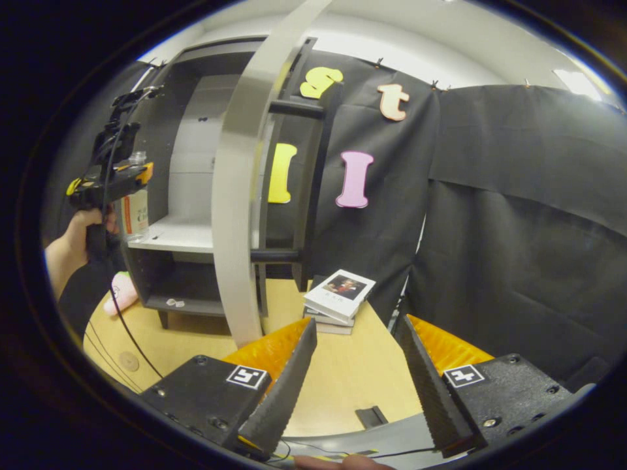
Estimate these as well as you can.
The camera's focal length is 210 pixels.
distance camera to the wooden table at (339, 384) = 38.0 centimeters
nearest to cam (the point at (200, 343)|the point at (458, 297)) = The point at (200, 343)
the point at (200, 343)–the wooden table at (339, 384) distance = 39.6 centimeters
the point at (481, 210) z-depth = 68.0 centimeters
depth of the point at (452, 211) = 83.0 centimeters
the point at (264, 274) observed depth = 45.8 centimeters
